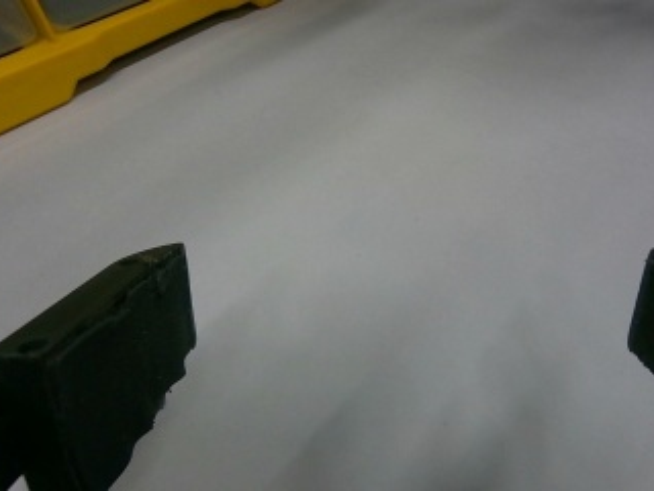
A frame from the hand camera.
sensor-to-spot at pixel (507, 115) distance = 0.225 m
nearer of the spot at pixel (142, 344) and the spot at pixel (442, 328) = the spot at pixel (142, 344)
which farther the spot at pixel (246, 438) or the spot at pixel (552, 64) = the spot at pixel (552, 64)
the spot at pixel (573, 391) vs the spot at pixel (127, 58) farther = the spot at pixel (127, 58)
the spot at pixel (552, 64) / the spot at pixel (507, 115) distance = 0.065 m
